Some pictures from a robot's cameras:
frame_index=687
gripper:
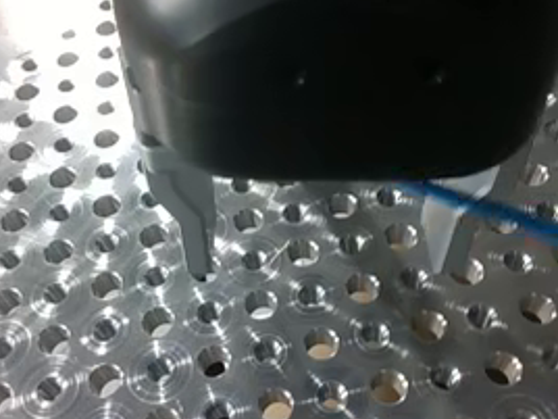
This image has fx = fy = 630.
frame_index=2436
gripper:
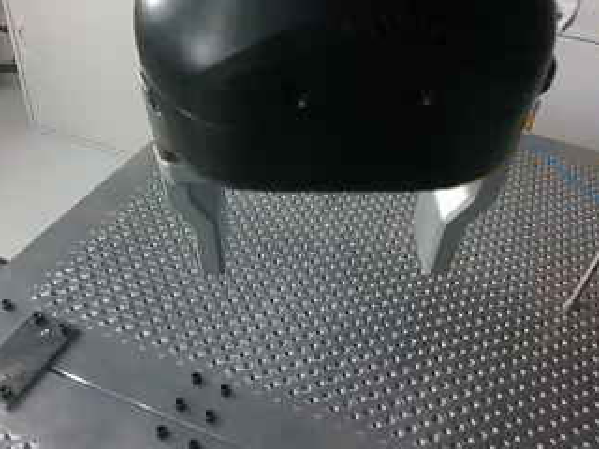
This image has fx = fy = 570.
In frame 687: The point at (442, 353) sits 6.3 inches from the camera.
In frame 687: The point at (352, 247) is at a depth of 7.1 inches.
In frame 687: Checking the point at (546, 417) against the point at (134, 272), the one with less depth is the point at (546, 417).
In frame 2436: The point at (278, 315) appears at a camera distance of 23.4 inches.
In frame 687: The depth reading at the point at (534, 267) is 6.8 inches.
